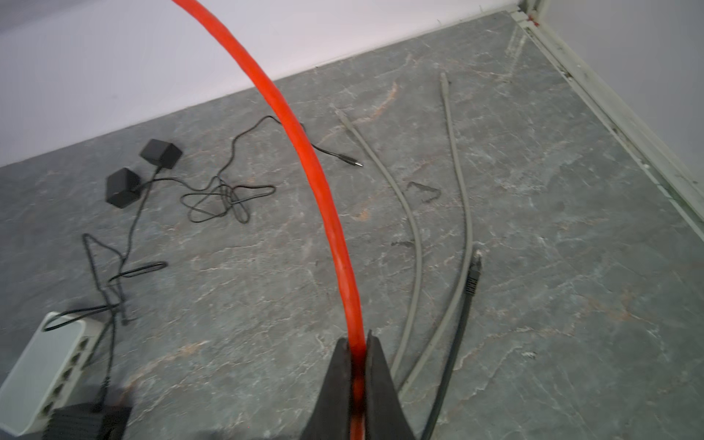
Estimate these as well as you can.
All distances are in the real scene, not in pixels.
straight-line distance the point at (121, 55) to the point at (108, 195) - 23.1 cm.
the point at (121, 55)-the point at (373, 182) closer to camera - The point at (373, 182).
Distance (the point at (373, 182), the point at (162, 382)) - 31.6 cm.
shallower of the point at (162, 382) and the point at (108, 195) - The point at (162, 382).
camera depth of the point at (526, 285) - 24.0 cm.
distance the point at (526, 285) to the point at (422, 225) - 11.2 cm.
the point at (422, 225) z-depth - 28.5 cm.
